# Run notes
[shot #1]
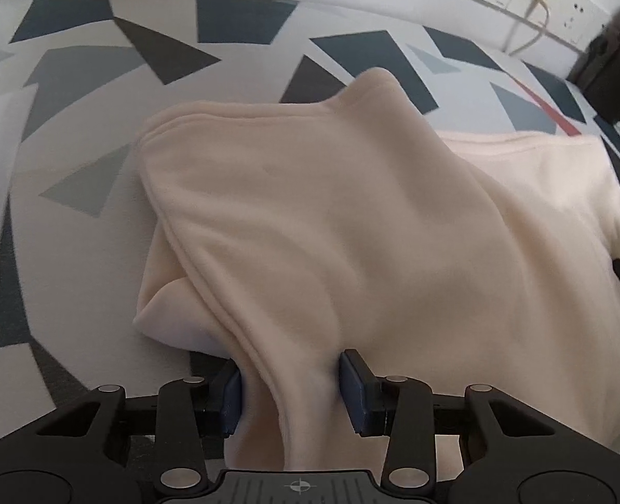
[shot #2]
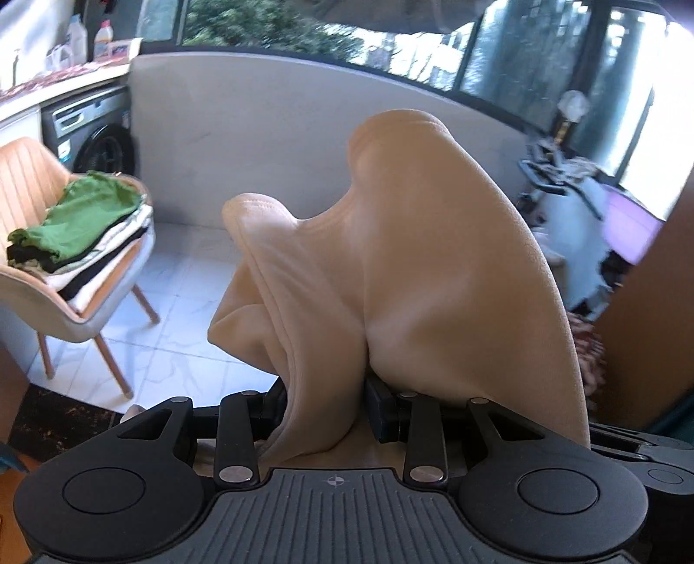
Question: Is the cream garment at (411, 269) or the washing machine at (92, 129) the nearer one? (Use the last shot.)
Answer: the cream garment

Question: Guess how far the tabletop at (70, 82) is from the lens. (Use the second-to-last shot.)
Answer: approximately 232 mm

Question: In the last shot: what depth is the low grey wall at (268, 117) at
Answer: approximately 1342 mm

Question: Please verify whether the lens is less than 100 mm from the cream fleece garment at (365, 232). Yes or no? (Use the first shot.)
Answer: no

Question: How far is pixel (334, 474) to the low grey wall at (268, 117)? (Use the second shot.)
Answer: approximately 1610 mm

